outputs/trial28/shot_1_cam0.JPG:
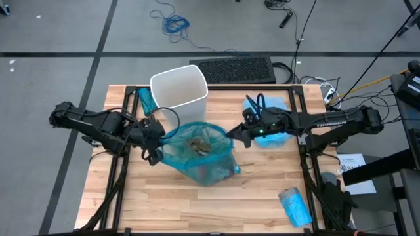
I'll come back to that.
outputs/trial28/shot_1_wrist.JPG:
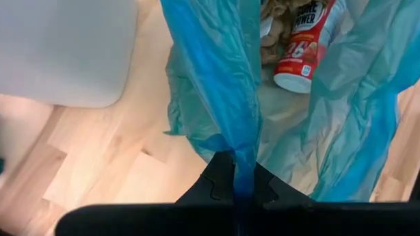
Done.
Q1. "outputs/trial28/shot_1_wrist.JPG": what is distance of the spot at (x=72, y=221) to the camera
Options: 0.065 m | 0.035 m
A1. 0.035 m

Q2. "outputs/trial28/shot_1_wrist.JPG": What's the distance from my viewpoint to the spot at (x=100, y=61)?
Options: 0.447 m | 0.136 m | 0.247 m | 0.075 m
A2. 0.247 m

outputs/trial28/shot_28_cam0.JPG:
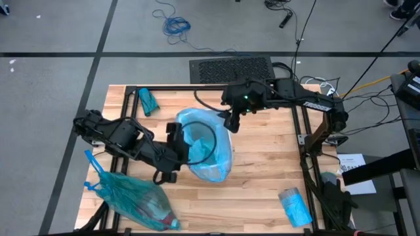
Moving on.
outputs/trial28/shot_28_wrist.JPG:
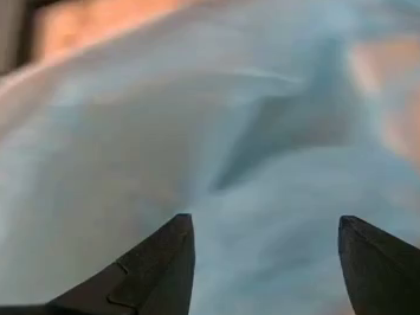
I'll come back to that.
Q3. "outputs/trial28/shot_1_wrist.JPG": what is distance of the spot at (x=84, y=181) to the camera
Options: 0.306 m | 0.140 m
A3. 0.306 m

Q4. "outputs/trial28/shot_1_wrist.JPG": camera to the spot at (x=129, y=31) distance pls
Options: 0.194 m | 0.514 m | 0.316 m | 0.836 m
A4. 0.316 m

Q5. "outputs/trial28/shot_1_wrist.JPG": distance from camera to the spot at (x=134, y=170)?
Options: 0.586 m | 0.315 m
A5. 0.315 m

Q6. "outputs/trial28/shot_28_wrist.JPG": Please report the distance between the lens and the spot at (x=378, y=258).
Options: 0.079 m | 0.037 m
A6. 0.079 m

